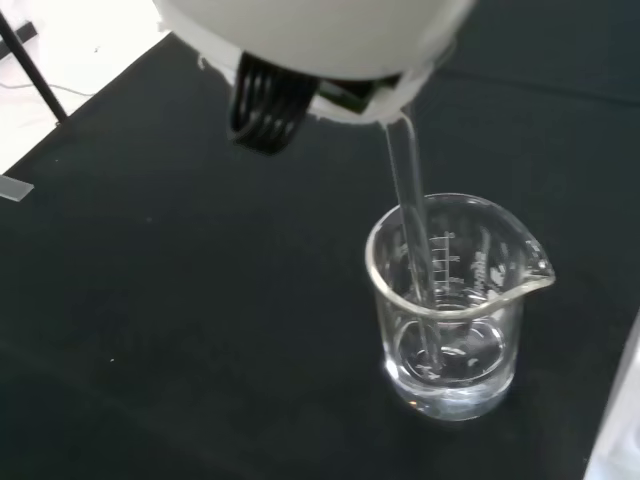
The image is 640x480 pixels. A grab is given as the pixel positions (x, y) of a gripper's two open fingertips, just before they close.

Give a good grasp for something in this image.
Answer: [[354, 288], [564, 293]]

